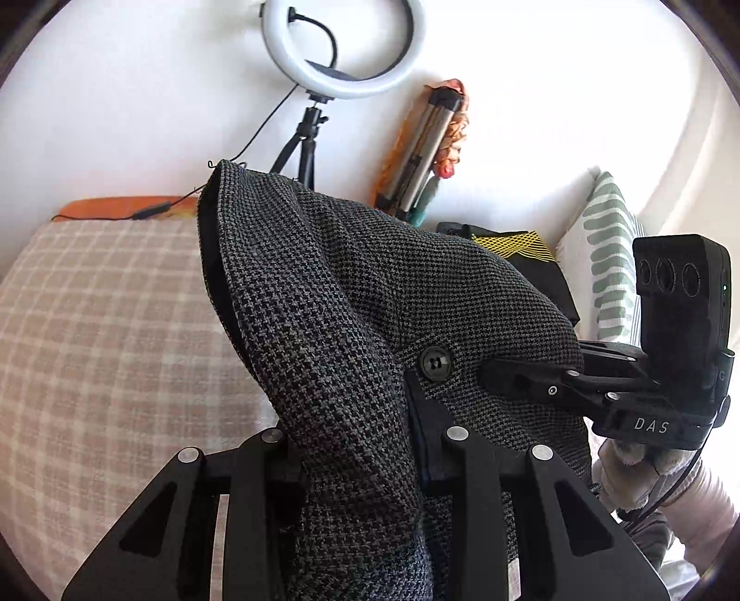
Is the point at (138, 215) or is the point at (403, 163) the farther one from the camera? the point at (403, 163)
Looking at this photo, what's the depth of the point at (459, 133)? 38.9 centimetres
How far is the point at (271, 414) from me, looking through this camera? 22.5 centimetres
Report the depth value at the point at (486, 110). 41.3 centimetres
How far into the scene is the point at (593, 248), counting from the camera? 58.0 centimetres
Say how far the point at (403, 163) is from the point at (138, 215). 45.2 centimetres
